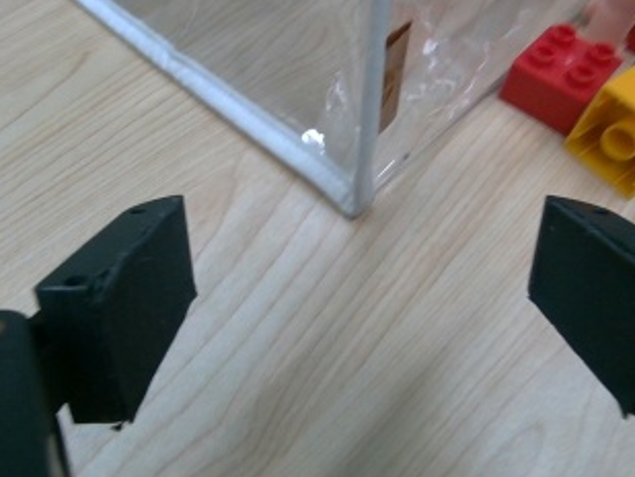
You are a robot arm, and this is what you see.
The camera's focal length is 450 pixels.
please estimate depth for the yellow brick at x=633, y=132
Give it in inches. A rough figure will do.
approx. 6 inches
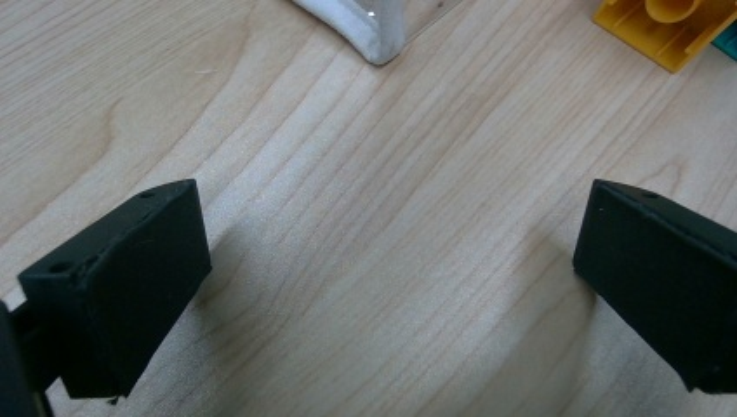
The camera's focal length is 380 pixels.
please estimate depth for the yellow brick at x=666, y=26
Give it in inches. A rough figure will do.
approx. 5 inches
